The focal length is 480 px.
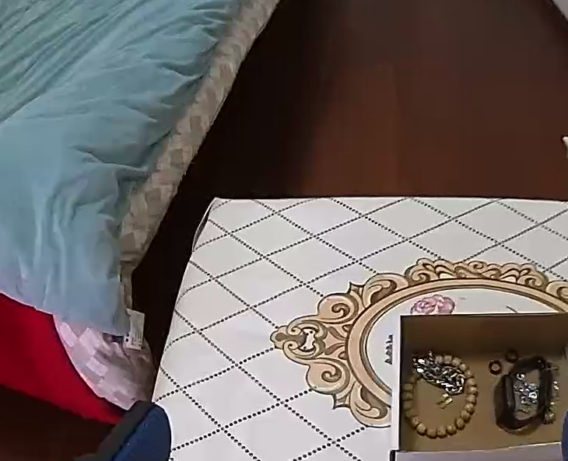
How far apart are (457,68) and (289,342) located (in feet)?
4.68

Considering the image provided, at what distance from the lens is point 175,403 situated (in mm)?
446

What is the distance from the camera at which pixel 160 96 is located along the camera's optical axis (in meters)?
0.69

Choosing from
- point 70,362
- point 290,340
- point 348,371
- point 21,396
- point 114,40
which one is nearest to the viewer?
point 348,371

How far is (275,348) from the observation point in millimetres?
468

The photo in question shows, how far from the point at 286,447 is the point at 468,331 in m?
0.20

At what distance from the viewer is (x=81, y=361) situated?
1.899ft

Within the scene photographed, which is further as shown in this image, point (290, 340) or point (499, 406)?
point (290, 340)

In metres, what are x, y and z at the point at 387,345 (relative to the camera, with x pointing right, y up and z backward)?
(0.099, -0.112, -0.447)

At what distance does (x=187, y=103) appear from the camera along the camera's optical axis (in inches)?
30.45

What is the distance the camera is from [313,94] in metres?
1.56

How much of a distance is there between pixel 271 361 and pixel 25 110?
17.82 inches

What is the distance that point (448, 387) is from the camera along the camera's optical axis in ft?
1.31

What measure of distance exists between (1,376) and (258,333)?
1.845 feet

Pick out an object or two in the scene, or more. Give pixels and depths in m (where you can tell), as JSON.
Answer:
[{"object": "cardboard box", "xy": [496, 457], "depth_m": 0.317}, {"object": "wooden bead bracelet", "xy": [440, 412]}, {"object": "dark bracelet", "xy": [525, 396]}]

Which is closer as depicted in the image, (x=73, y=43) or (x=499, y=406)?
(x=499, y=406)

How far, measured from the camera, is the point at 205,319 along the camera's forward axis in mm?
506

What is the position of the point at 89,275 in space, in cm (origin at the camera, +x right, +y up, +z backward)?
(-21.9, -4.6, -50.3)
